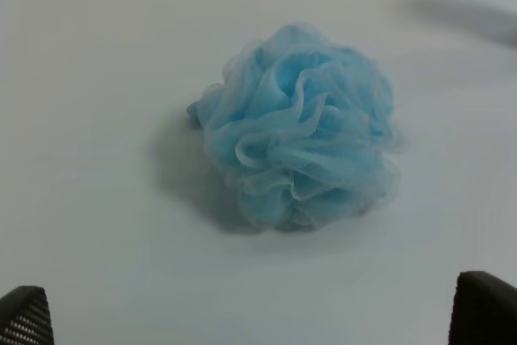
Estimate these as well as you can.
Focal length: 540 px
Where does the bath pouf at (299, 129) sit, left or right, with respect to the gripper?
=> Right
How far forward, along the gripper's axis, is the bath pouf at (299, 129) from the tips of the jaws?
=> Roughly 23.0 centimetres
